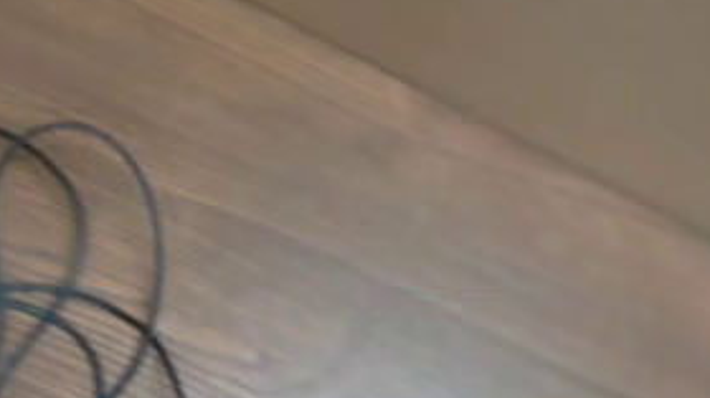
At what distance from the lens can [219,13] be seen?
654 millimetres

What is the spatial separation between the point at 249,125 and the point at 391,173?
4.52 inches

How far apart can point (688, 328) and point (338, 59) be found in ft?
1.159

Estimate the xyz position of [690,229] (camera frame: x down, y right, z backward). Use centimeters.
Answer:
(2.7, 27.9, -70.6)

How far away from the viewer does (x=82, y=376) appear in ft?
1.670

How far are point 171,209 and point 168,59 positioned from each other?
0.123 m

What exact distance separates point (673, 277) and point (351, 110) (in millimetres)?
296

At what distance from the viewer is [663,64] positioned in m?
0.575

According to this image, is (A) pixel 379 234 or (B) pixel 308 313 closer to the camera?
(B) pixel 308 313

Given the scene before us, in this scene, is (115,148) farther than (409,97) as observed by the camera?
No

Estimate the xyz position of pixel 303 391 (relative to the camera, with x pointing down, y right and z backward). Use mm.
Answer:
(131, -36, -550)

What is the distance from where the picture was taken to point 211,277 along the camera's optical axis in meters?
0.563

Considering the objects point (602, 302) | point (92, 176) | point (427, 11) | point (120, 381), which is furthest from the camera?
point (602, 302)

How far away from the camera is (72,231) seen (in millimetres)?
546

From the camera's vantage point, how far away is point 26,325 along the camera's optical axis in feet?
1.679

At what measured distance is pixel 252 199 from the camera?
0.598m

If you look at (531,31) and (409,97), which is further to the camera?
(409,97)

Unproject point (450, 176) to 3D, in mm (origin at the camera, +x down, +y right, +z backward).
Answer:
(-17, 73, -658)

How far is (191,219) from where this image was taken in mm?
577

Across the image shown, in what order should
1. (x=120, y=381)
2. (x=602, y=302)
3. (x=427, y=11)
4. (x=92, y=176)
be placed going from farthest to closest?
1. (x=602, y=302)
2. (x=427, y=11)
3. (x=92, y=176)
4. (x=120, y=381)

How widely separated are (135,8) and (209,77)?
0.079m

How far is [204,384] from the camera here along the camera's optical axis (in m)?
0.531

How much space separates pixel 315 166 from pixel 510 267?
0.555 ft
